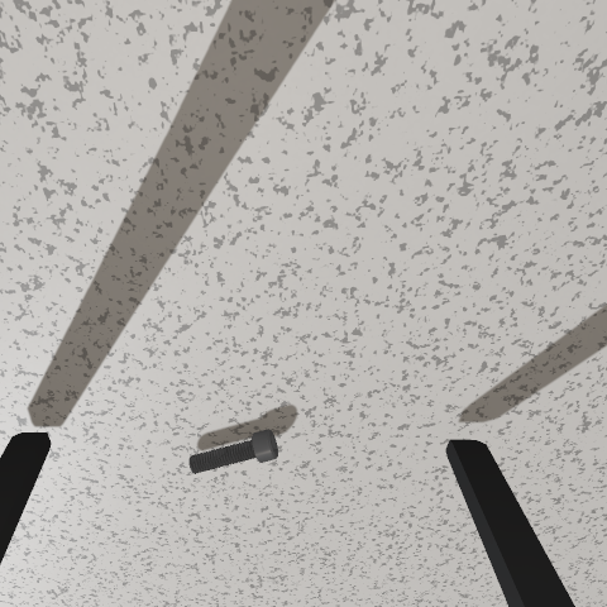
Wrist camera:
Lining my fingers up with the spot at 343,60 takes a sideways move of 0.5 inches to the right.
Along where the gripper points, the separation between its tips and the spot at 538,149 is 0.2 inches.
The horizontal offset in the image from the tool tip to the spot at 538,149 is 1.6 inches to the right.
